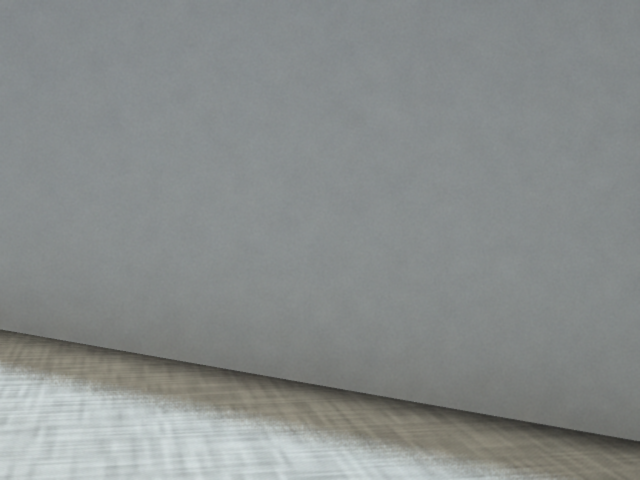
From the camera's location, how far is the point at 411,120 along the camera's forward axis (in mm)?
164

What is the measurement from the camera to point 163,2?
0.196m

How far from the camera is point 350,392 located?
18.1cm

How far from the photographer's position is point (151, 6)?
199 millimetres

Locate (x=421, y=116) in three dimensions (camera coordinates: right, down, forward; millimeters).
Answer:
(18, -22, 163)

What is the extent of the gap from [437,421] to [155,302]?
0.073 metres

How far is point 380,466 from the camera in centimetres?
13.6

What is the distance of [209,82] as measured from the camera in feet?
0.624

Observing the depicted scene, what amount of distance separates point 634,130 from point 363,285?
56 mm

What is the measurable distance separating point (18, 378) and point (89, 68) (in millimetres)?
72

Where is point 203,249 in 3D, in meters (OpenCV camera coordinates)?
(-0.025, 0.002, 0.194)

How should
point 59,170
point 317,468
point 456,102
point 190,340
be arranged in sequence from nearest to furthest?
point 317,468
point 456,102
point 190,340
point 59,170

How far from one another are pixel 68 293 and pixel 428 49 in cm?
10.8

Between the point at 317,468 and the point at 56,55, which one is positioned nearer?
the point at 317,468

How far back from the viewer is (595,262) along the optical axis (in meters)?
0.146

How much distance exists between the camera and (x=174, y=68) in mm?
196

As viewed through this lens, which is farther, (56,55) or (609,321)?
(56,55)

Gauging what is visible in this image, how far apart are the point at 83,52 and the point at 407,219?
0.093m

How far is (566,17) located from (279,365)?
8.5 centimetres

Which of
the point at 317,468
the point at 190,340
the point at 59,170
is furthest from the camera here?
the point at 59,170

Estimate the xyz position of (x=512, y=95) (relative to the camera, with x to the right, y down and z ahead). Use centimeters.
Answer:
(3.2, -2.4, 15.3)

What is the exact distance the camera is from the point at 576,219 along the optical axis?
0.148m

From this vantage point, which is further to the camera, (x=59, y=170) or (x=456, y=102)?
(x=59, y=170)
